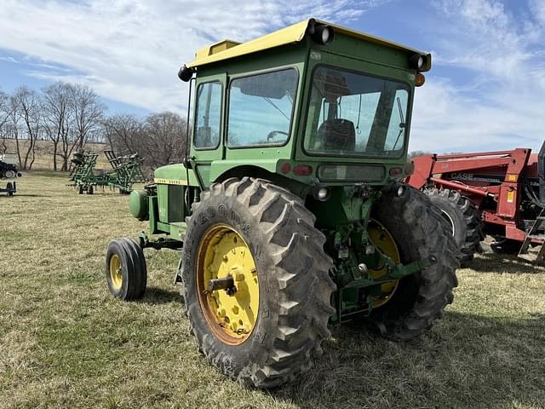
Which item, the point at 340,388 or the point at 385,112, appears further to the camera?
the point at 385,112

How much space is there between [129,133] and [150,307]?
3553cm

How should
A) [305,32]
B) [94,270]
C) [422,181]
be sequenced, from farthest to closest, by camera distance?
[422,181], [94,270], [305,32]

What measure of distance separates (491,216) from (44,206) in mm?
12734

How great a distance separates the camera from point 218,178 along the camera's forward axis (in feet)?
12.6

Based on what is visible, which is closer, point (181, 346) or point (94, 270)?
point (181, 346)

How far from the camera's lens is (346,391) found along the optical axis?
126 inches

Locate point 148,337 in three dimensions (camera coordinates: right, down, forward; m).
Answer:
(-1.13, 1.21, 4.08)

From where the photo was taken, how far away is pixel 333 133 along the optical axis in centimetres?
347

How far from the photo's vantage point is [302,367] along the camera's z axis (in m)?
2.96

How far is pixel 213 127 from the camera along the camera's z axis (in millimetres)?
4055

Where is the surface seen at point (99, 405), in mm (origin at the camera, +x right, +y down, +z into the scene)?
(-1151, 1332, 2979)

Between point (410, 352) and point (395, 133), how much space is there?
1905 mm

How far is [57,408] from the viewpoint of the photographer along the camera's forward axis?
2.92 m

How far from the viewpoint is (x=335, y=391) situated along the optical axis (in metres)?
3.18

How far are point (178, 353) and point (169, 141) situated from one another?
26124 millimetres

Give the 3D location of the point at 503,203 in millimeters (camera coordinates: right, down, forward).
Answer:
(3942, -22, 7648)

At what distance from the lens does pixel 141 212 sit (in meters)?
5.89

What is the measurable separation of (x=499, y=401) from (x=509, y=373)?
0.53 metres

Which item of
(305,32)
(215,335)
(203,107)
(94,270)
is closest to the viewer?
(305,32)

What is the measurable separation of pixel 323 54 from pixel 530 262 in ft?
21.3

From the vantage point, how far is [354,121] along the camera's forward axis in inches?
143

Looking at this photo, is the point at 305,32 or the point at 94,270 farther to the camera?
the point at 94,270
